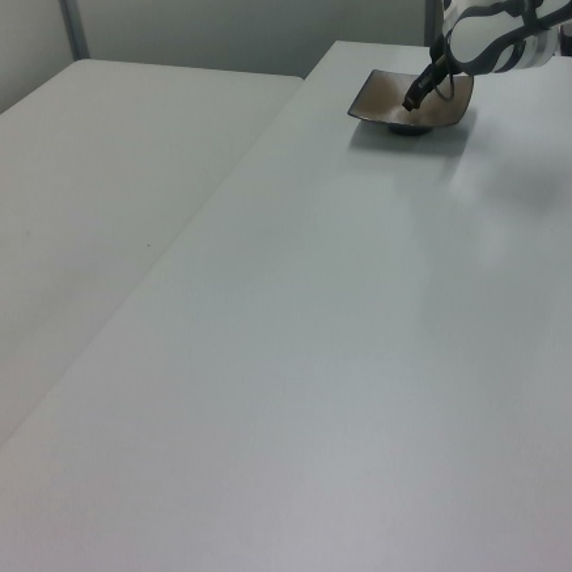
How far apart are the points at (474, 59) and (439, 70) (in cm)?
20.6
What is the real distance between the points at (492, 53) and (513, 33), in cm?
4.7
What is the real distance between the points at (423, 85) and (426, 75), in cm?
2.3
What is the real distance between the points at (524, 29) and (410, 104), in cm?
38.4
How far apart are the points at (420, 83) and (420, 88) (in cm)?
0.9
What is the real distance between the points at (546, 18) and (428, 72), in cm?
33.3
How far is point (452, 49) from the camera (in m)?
1.236
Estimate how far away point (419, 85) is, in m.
1.419
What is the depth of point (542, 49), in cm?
124.3
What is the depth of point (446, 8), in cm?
138.0
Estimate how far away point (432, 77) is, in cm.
142.2
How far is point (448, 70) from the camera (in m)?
1.403
